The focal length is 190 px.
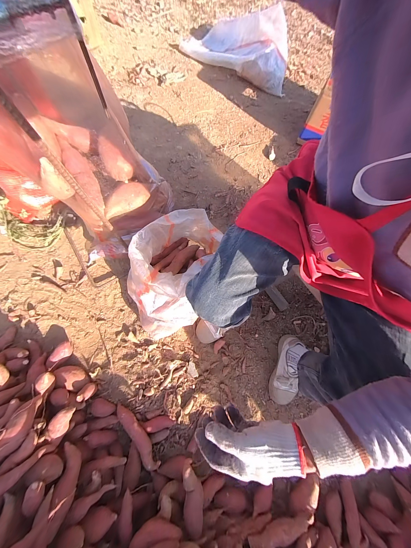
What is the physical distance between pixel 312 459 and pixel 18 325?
0.972 meters

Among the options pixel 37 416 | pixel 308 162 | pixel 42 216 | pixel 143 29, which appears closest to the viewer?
pixel 308 162

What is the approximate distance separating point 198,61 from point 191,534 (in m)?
2.018

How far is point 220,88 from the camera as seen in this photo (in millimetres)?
1082

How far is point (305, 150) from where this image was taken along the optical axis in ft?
1.306

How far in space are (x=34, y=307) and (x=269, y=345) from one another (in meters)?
0.916

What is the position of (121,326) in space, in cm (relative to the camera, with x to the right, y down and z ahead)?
(-32.5, 20.1, 75.1)

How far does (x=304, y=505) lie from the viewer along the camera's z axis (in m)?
0.568

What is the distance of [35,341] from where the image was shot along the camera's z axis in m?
0.703

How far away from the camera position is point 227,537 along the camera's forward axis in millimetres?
527

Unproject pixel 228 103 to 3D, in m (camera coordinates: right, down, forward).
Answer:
(0.121, -0.908, 1.036)

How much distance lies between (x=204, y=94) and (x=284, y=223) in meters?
1.115

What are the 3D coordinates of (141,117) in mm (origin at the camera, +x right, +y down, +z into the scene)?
(-328, -811, 1005)

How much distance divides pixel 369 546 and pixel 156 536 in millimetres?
581

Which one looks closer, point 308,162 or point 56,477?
point 308,162

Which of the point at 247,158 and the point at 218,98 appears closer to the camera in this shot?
the point at 247,158

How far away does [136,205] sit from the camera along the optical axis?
516 millimetres

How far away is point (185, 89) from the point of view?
3.480 ft

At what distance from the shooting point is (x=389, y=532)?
0.556 meters

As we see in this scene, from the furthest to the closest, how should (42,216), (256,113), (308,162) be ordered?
(256,113) > (42,216) > (308,162)

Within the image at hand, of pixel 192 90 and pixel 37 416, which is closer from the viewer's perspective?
pixel 37 416

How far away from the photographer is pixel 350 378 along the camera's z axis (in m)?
0.345

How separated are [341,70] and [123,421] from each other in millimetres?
904
